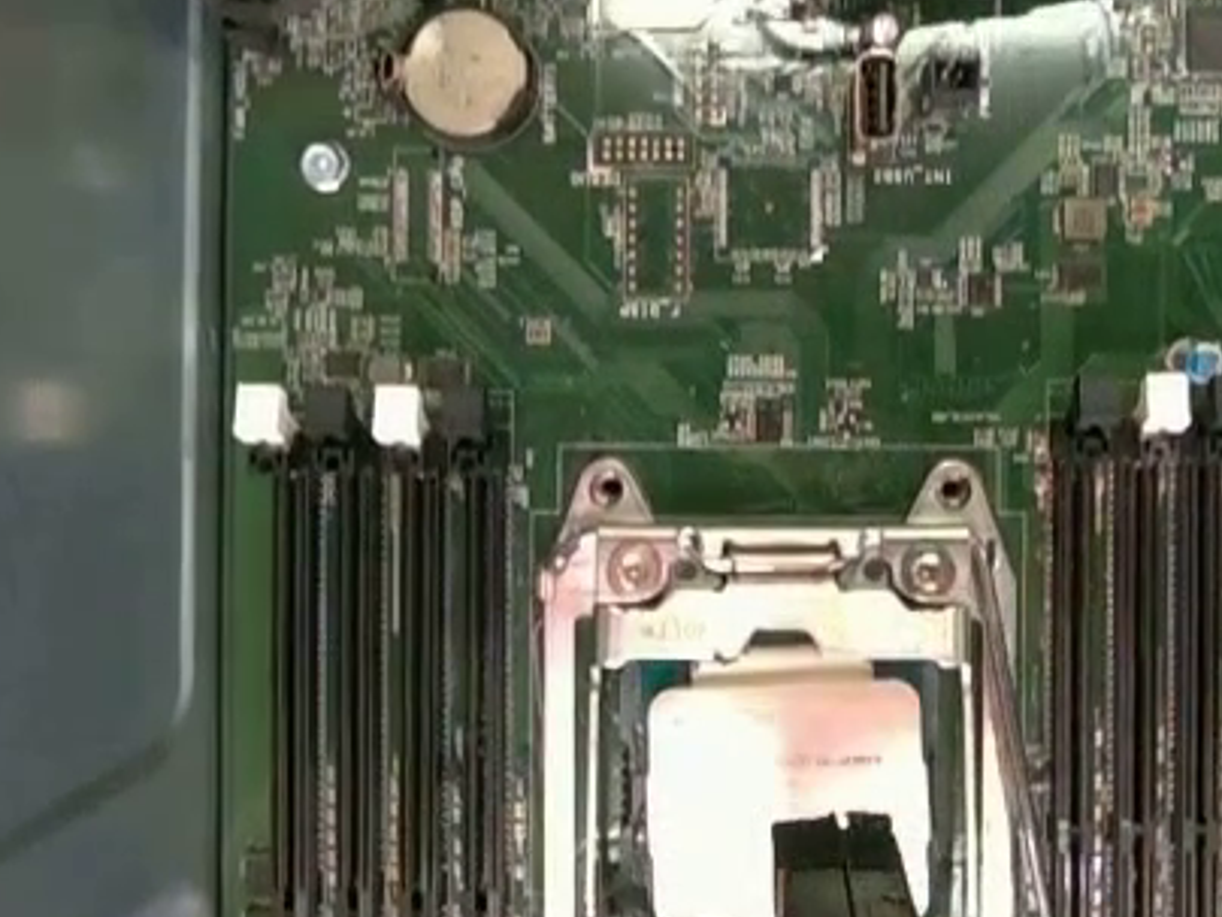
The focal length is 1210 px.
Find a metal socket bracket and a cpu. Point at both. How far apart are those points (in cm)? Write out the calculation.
Metal socket bracket: pixel (775, 552), depth ≈ 18.9 cm
Cpu: pixel (730, 770), depth ≈ 18.5 cm
Gap in the image plane ≈ 3.4 cm
Depth gap = 18.9 - 18.5 = 0.4 cm
Total distance = sqrt(gap in the image plane^2 + depth gap^2) = sqrt(3.4^2 + 0.4^2) = 3.4 cm
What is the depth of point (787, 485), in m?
0.195
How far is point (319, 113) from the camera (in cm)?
19.5
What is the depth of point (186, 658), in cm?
18.5
